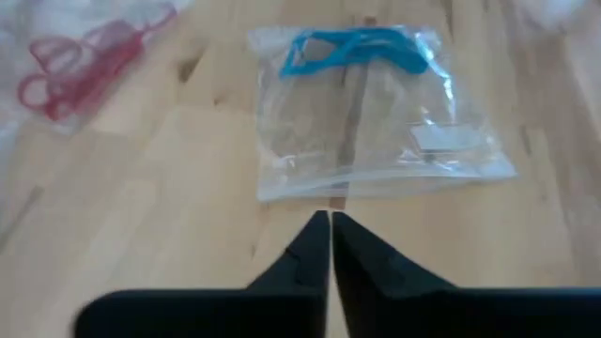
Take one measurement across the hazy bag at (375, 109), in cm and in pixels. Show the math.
Physical size: about 16.4 cm
Edges: (256, 114), (473, 106)
Size in the image = sqrt((473 - 256)^2 + (114 - 106)^2) = 217 px
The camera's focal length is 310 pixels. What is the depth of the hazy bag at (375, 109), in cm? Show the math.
Depth = focal length * physical size / size in the image = 310 * 16.4 / 217 = 23.4 cm
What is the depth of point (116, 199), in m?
0.176
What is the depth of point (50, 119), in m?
0.201
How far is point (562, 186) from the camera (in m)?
0.200
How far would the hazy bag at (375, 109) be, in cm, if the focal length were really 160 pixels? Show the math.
Depth = focal length * physical size / size in the image = 160 * 16.4 / 217 = 12.1 cm
